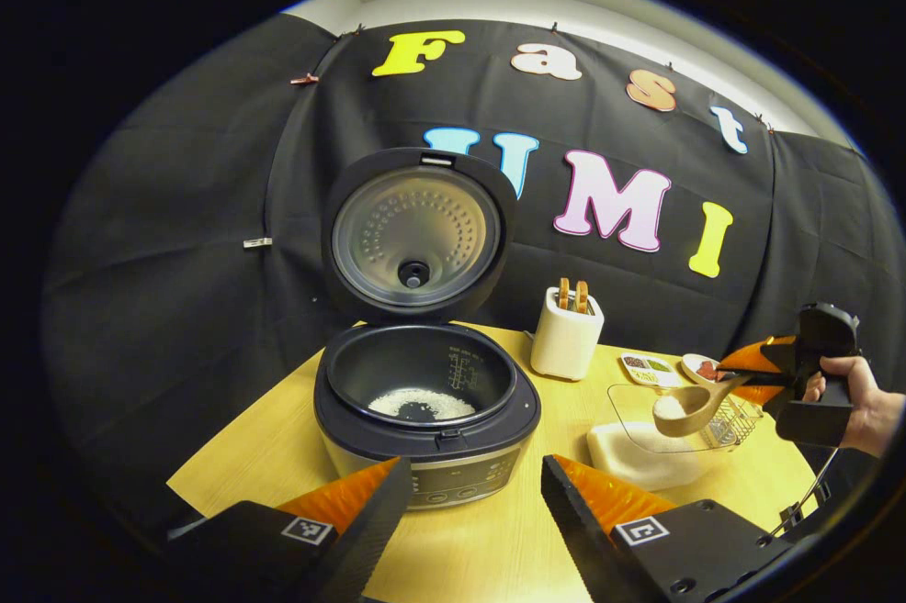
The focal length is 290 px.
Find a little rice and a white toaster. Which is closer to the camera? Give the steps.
Little rice: at (433, 400), depth ≈ 40.9 cm
White toaster: at (567, 334), depth ≈ 55.9 cm
Comparison: 40.9 < 55.9
Closer to the camera: little rice
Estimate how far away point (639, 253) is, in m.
0.752
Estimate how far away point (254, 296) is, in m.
0.724
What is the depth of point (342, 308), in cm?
35.6
